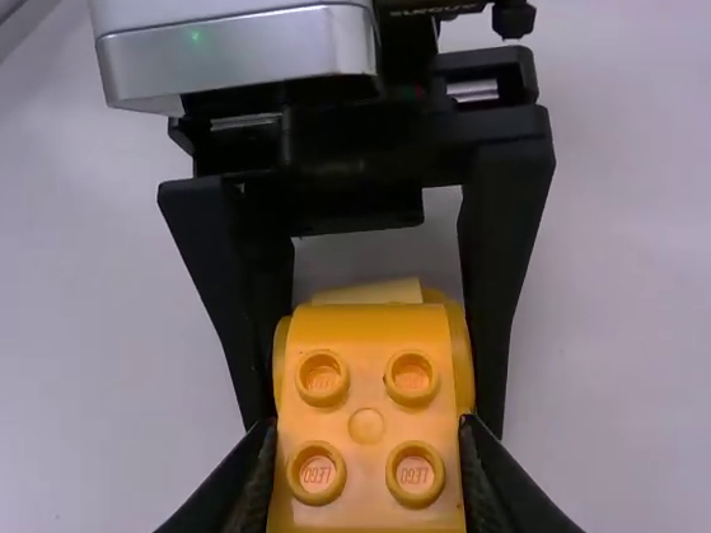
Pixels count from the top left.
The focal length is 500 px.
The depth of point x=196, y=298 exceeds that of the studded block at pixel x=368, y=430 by 0.107 m.
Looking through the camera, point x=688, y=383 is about 0.154 m away.
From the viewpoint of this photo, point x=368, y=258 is 0.198 m away.
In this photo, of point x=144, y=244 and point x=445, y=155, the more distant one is point x=144, y=244.
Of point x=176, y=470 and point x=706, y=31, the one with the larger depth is point x=706, y=31.
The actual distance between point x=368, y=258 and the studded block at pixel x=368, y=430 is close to 0.115 m.
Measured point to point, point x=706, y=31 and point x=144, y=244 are 0.329 m apart.
